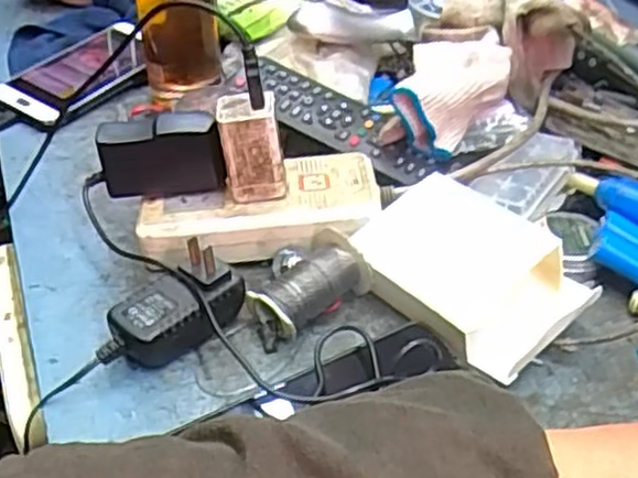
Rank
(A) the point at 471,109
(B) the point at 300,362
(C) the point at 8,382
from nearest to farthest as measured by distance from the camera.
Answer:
(B) the point at 300,362
(C) the point at 8,382
(A) the point at 471,109

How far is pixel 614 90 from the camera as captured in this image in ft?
2.06

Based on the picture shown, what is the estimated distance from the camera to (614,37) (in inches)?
24.68

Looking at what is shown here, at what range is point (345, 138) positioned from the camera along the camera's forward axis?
0.56 m

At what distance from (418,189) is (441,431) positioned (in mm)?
238

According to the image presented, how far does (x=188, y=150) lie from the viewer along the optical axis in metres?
0.48

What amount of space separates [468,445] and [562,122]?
38.2cm

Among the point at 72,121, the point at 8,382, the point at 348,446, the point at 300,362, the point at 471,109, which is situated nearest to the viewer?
the point at 348,446

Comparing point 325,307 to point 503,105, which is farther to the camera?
point 503,105

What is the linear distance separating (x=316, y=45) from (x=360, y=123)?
103 millimetres

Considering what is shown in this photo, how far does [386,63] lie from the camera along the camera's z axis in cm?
69.9

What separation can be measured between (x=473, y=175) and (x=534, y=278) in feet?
0.36

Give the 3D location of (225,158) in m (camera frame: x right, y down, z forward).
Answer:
(-0.055, -0.047, 0.467)

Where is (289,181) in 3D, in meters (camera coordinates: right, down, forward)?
(-0.019, -0.036, 0.499)

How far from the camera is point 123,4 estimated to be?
766 millimetres

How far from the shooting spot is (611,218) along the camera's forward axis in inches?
18.74

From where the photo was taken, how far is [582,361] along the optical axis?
0.43 m

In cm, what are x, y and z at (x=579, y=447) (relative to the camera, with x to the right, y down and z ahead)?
(9.5, 7.6, 28.5)

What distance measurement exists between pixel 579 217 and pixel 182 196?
0.818 feet

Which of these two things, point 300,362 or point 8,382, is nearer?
point 300,362

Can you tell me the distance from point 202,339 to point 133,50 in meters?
0.36

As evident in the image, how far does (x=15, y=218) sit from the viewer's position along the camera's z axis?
1.738 ft
